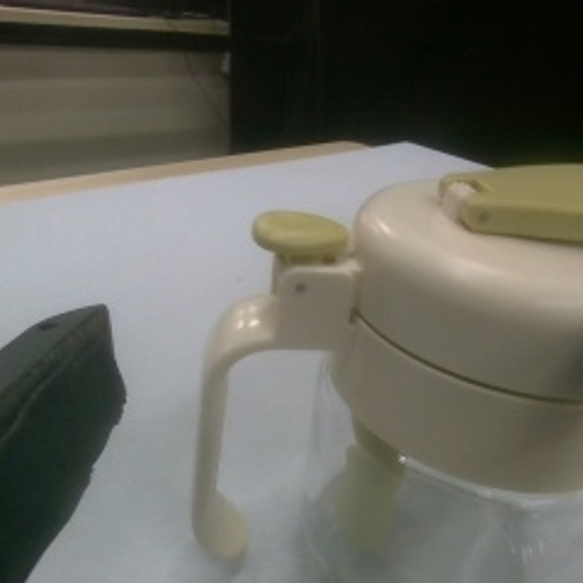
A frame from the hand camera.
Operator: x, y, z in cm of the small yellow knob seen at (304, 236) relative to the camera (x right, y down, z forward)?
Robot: (0.0, -1.2, 11.4)
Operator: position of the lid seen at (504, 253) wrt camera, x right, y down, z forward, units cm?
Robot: (4.0, -0.8, 10.8)
